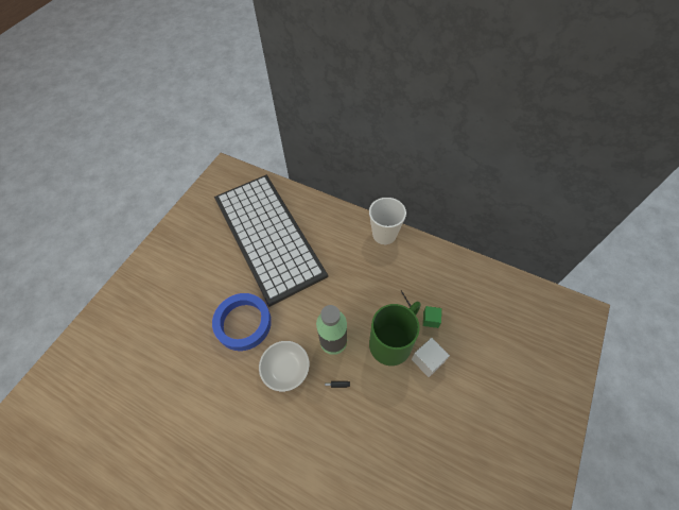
Question: Could you estimate how far the cube at (430, 357) is from the camera? Tell me briefly.
Answer: About 0.672 m.

Question: Depth to the mug at (394, 333), please. Answer in a sentence.
Answer: It's about 0.734 m away.

Question: Depth to the point at (46, 427), please. Tell me briefly.
Answer: 0.671 m from the camera.

Question: How far is the cube at (430, 357) to the bottle at (332, 329)? Tell me briefly.
Answer: Roughly 0.178 m in a straight line.

